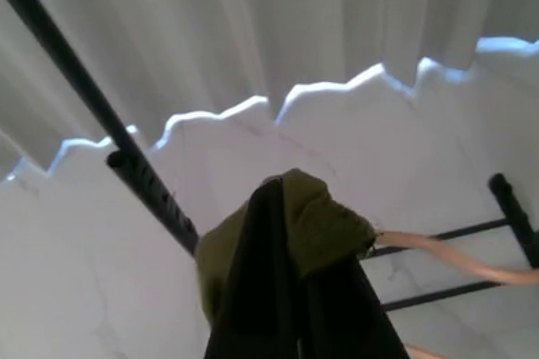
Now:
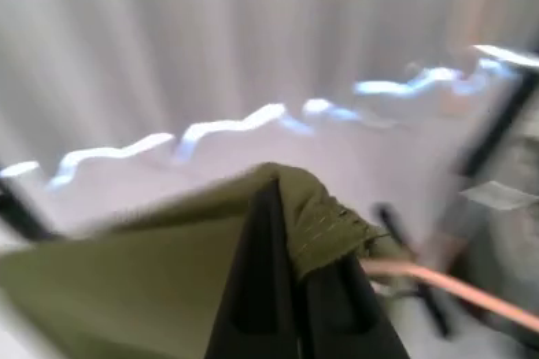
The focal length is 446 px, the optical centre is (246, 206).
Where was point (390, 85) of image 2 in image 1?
[513, 43]
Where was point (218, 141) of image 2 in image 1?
[317, 101]
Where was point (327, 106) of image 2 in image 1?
[435, 66]
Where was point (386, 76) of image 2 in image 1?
[513, 34]
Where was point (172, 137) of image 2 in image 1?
[271, 100]
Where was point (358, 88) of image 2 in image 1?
[480, 46]
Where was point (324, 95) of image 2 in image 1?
[432, 57]
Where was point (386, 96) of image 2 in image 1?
[505, 54]
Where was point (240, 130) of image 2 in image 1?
[340, 90]
